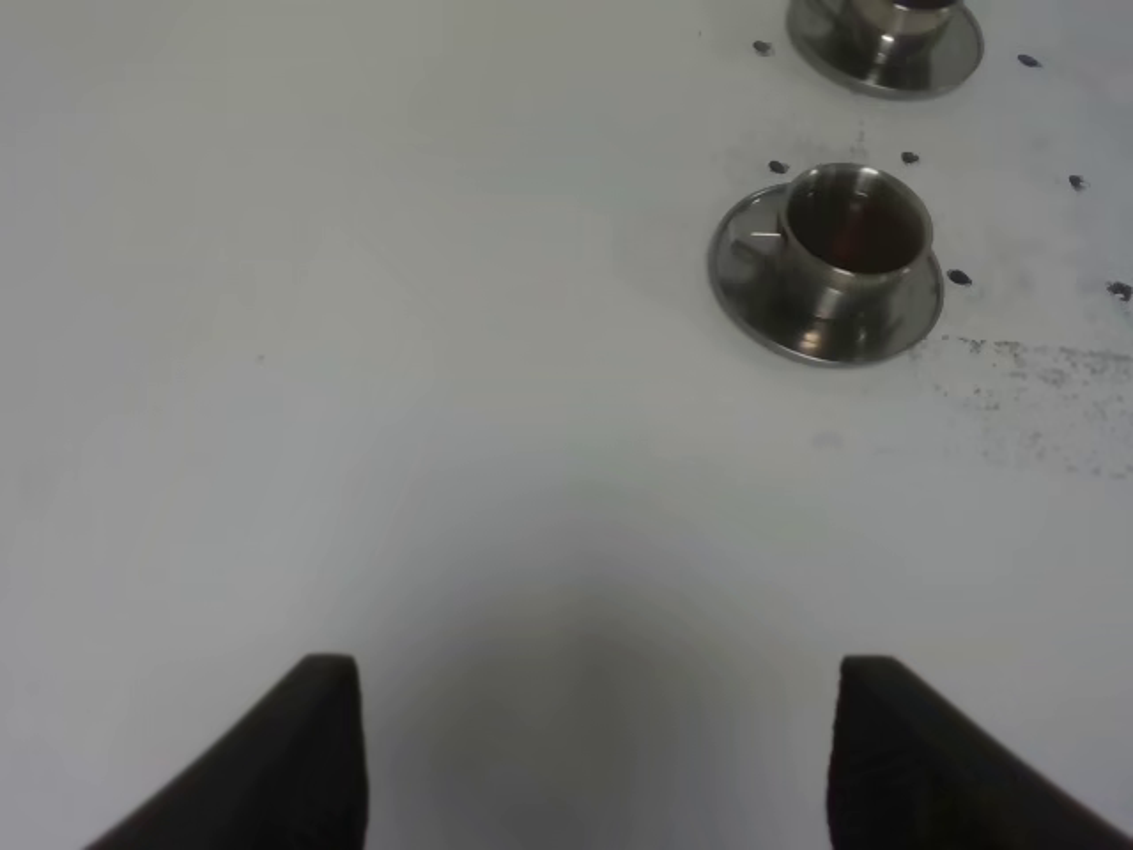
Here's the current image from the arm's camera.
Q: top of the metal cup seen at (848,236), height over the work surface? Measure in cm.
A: About 5.6 cm
